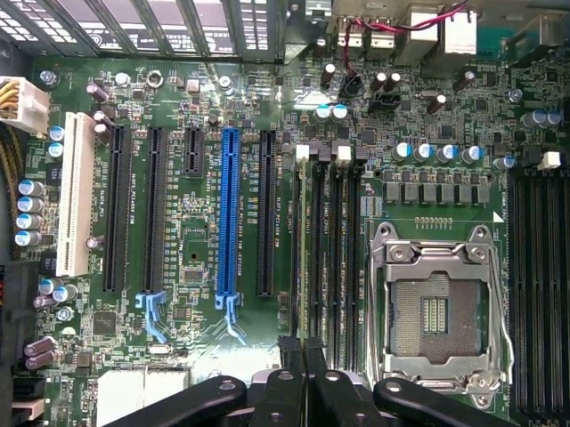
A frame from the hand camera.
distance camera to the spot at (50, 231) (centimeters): 19.2
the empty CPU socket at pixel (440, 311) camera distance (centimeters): 19.5
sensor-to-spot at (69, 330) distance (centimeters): 18.9
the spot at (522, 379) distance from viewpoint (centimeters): 19.4
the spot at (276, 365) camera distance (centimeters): 19.2
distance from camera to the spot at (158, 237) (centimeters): 19.3
